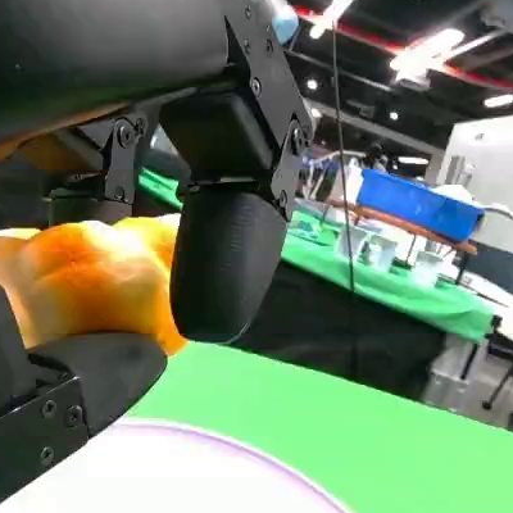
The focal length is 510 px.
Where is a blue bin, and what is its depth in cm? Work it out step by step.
Position in the image: (394, 196)
Edges: (363, 184), (475, 227)
Apparent size = sqrt((475 - 363)**2 + (227 - 184)**2) = 120 px
Actual size ~ 22.8 cm
Distance from the camera = focal length * actual size / apparent size = 510 * 22.8 / 120 = 96.9 cm
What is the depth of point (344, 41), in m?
6.528
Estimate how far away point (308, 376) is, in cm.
50.2
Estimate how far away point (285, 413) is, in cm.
40.1
